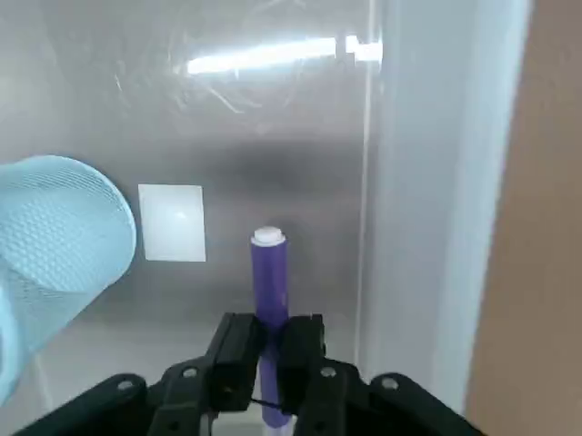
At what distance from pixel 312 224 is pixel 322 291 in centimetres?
4.3

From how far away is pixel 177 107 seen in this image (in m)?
0.18

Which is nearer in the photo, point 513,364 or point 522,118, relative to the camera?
point 522,118

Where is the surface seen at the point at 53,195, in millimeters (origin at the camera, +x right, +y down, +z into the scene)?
(-100, -11, 145)

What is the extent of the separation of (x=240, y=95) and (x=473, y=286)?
176 mm

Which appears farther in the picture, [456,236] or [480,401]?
[480,401]

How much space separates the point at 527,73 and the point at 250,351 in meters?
0.19

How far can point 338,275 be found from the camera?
211mm

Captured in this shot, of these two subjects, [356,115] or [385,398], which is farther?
[356,115]

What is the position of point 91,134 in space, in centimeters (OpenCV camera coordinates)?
(-10.8, -4.6, 18.5)

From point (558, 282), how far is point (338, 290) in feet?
0.45

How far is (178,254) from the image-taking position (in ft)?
0.68

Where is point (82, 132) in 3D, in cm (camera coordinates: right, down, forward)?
(-11.2, -4.8, 18.5)

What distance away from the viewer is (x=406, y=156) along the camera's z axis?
0.628ft

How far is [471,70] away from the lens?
17.9 cm

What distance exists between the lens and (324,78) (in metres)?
0.18

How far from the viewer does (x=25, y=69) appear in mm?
176

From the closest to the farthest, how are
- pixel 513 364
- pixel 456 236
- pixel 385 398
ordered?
pixel 385 398
pixel 456 236
pixel 513 364

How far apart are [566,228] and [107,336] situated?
0.945 ft

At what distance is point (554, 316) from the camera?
222 millimetres

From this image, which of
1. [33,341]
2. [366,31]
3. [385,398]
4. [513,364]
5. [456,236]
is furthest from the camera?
[513,364]

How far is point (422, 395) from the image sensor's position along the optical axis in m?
0.09

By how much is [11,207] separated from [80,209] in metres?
0.04
